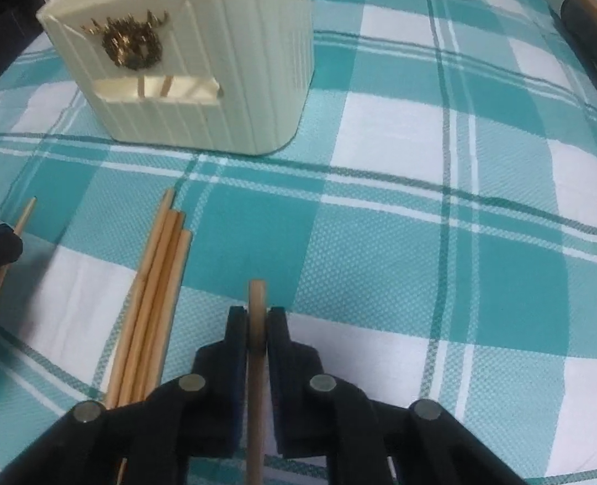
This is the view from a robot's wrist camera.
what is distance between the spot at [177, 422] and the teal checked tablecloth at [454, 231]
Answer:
182 mm
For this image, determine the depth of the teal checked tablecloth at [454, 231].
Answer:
191 mm
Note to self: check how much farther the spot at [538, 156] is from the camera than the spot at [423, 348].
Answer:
51 mm
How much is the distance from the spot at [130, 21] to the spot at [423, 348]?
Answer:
224 mm
